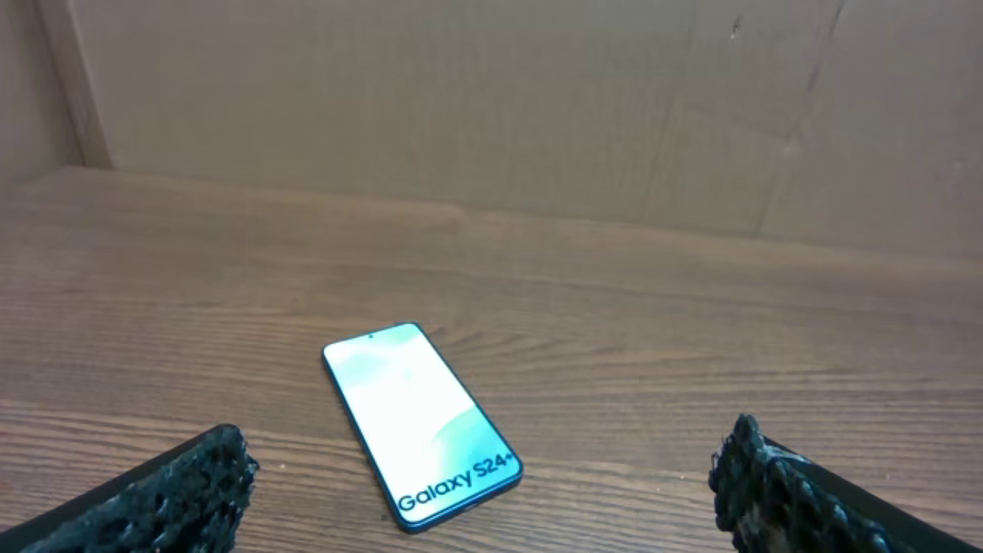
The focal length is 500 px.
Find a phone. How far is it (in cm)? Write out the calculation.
Location: (441, 455)
Opposite edges: (362, 444), (467, 393)
Size in pixels = √((467 − 362)² + (444 − 393)²) = 117 px
Actual size ≈ 7.3 cm
Depth = focal length × actual size / size in pixels = 500 × 7.3 / 117 = 31.2 cm
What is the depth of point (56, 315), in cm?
37.6
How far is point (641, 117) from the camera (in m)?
0.564
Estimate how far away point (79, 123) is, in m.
0.608
